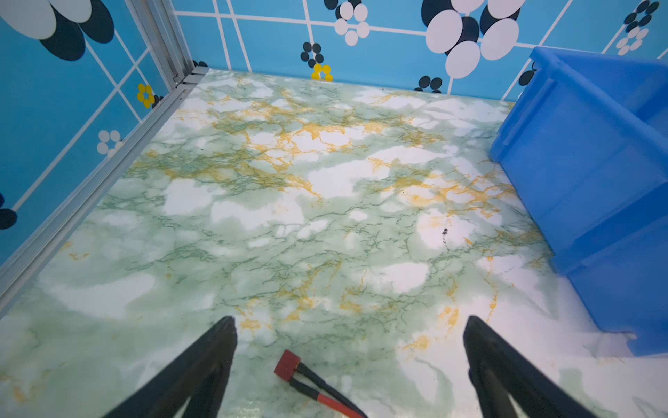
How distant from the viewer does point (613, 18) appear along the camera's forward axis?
0.356 metres

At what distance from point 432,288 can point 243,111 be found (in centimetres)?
29.9

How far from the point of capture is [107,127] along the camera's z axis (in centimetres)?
29.3

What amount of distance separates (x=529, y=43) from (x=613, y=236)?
0.352m

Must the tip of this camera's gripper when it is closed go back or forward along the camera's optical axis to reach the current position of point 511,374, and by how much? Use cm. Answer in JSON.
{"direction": "back", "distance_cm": 2.8}

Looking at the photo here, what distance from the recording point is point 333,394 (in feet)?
0.483

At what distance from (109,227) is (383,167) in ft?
0.873

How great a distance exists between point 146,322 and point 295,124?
0.237 meters

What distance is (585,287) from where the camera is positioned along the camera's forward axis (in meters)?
0.197

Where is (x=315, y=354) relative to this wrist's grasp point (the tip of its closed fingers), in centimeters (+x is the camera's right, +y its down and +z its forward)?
(-1.8, 5.1, 6.8)

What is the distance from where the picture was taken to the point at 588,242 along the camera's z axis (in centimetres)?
18.5

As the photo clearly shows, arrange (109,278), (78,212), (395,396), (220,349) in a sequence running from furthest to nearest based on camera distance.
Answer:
(78,212)
(109,278)
(395,396)
(220,349)

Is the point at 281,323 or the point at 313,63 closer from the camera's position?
the point at 281,323

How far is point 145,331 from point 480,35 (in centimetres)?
52.5

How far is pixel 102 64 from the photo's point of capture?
0.282m

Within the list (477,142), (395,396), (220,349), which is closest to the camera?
(220,349)

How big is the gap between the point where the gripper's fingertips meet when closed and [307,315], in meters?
0.091

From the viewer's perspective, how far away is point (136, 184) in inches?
8.98

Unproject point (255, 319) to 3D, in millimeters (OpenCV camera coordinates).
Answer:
(-63, 83, 171)

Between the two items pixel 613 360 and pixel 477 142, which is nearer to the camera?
pixel 613 360

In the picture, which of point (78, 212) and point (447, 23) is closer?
point (78, 212)

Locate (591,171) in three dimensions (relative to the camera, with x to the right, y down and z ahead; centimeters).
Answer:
(20.3, -2.0, 18.9)

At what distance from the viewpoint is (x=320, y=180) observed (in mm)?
255

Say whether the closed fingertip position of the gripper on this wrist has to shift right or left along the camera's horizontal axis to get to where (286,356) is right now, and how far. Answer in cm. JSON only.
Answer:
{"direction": "left", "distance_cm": 3.7}

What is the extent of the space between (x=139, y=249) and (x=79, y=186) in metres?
0.157

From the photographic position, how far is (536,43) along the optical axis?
0.378 meters

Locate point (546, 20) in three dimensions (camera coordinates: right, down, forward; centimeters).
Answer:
(31.4, -25.5, 35.6)
